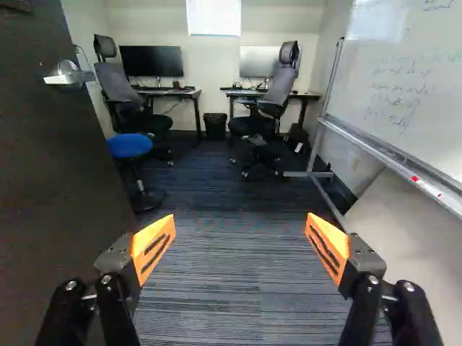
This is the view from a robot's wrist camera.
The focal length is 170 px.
Which side edge of the frame is the monitor farthest from: left or right? -> right
To centre the monitor in a zoomed-in view, which direction should the view window pan, left or right? -> left
If the left half of the photo were blacked out, could you still see the whiteboard @ (397,88)? -> yes
